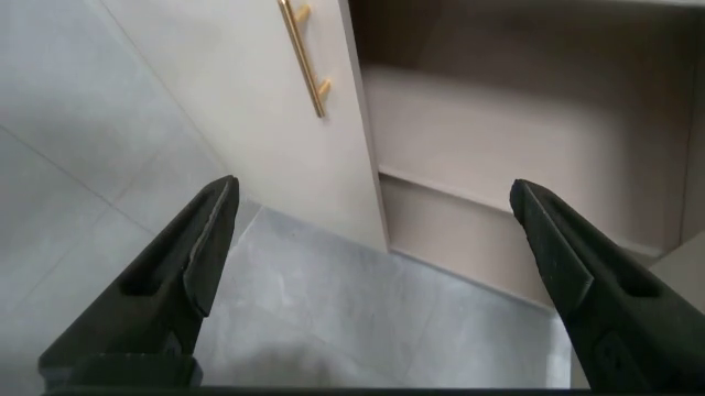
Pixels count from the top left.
Operator: Tell me the distance from the viewpoint to point (678, 200). Answer in millimeters.
Robot: 433 mm
Operator: Please report the distance between the lens and point (661, 75). Answer in millimeters.
Robot: 600 mm
Operator: Is point (644, 98) nearer to the point the photo was taken from than point (404, 380)?
Robot: yep
Operator: Where along the depth axis is point (392, 215), counting from the camera in millimeters?
Robot: 849 mm
Operator: In this picture, how far from the camera is point (63, 218) in millimeters?
Robot: 588 mm
